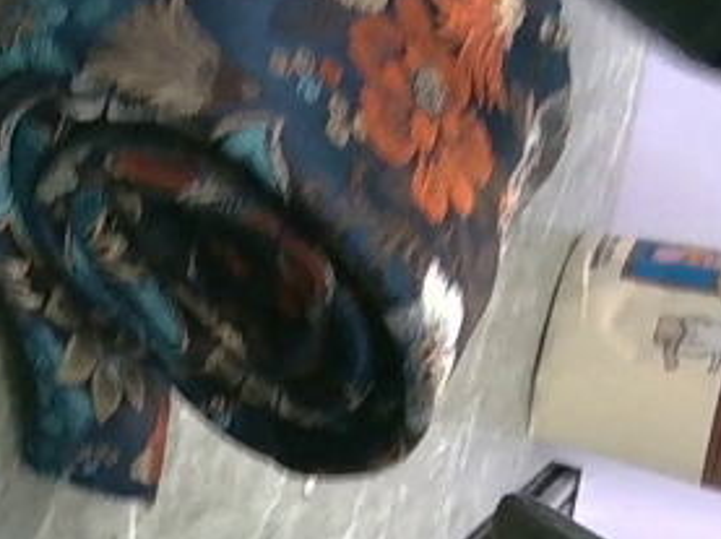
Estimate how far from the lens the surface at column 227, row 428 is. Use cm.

17.3 cm.

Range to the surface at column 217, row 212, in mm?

132 mm.

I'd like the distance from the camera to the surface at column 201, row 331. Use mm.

158 mm.

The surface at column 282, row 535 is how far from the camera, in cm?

27.8 cm.

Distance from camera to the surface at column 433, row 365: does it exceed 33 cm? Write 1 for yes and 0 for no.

0

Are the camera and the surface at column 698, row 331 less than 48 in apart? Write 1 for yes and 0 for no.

1

